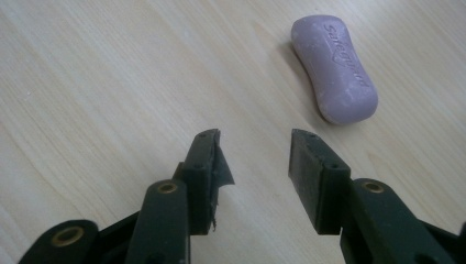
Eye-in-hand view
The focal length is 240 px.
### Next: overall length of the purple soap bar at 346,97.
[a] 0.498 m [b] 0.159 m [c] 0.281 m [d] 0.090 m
[d]

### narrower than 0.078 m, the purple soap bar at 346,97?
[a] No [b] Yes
[b]

